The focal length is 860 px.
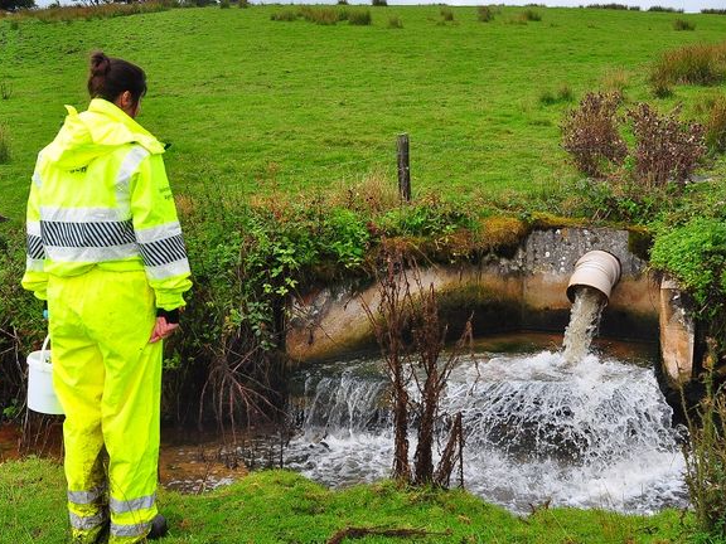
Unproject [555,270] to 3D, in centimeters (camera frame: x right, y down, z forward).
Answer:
(228, -2, 1022)

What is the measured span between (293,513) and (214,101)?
14611 millimetres

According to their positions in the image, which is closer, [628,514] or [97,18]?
[628,514]

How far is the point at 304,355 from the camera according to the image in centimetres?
902

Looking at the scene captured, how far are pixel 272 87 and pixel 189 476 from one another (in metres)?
14.4

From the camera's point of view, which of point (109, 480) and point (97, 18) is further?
point (97, 18)

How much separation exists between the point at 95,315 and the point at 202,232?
4284 millimetres

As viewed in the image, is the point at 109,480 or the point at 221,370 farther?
the point at 221,370

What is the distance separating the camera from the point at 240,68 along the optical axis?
72.9 ft

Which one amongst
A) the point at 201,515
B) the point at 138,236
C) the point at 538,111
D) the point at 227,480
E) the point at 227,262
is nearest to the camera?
the point at 138,236

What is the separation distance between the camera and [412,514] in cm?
532

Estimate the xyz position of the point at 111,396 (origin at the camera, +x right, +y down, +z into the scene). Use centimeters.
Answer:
(-137, 67, 469)

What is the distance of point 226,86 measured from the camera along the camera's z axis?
20463 mm

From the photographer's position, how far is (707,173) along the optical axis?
11.4 metres

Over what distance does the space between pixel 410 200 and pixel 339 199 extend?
0.90 m

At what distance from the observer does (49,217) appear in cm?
474

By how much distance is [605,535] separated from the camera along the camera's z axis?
5.03 m

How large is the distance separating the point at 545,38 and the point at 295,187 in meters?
15.4

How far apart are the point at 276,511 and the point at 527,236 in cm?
580

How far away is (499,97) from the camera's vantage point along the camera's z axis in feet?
60.1

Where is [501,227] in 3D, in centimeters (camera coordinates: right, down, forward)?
(162, -53, 1014)

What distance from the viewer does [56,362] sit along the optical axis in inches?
190

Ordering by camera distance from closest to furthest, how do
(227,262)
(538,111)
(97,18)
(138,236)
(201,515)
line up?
1. (138,236)
2. (201,515)
3. (227,262)
4. (538,111)
5. (97,18)
